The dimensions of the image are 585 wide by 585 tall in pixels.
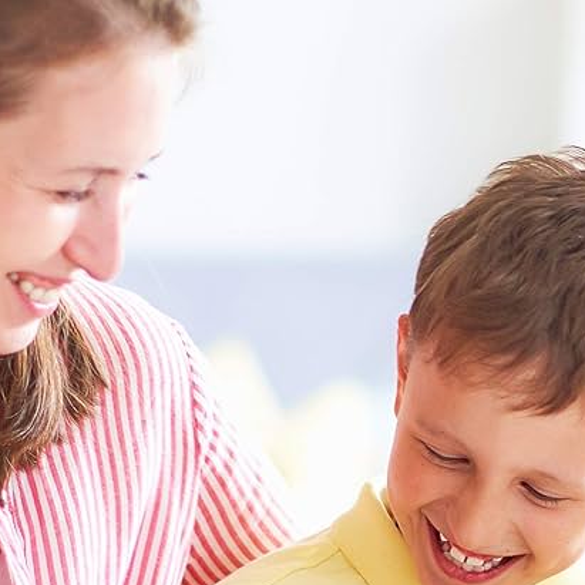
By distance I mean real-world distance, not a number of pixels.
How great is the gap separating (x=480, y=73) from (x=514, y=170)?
302cm

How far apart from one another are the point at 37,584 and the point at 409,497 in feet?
0.99

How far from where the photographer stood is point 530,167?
1316 millimetres

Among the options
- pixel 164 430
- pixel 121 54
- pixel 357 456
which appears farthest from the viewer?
pixel 357 456

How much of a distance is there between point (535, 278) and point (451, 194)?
3.14 m

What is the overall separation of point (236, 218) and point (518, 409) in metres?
3.17

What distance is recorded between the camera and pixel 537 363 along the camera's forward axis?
1.20 meters

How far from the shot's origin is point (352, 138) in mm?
4321

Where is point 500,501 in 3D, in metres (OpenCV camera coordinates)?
(0.14, 0.14, 1.20)

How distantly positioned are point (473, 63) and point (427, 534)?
3.13 m

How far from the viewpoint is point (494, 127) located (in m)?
4.29

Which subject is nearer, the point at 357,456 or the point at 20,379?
the point at 20,379

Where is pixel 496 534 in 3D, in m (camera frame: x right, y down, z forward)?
(0.14, 0.16, 1.21)

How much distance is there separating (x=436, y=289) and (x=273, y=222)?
3.09m

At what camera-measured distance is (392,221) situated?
14.3 ft

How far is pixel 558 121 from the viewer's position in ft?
14.0

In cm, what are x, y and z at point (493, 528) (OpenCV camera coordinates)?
(14, 16, 121)

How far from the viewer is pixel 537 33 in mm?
4302

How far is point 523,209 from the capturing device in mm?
1264

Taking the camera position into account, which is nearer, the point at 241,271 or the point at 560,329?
the point at 560,329

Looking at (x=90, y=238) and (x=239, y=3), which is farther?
(x=239, y=3)

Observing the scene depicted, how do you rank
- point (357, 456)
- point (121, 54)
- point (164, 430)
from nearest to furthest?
point (121, 54)
point (164, 430)
point (357, 456)

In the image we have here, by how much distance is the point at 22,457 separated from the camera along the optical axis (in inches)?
53.0
